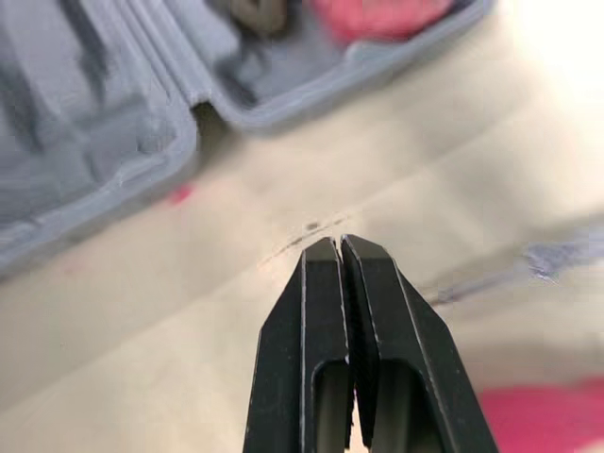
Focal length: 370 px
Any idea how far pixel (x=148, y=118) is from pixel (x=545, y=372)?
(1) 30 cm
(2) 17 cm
(2)

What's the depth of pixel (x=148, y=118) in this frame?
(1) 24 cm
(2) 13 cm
(2)

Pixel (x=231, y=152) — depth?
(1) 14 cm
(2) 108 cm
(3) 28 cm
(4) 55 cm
(1)

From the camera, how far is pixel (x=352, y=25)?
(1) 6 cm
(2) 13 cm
(2)

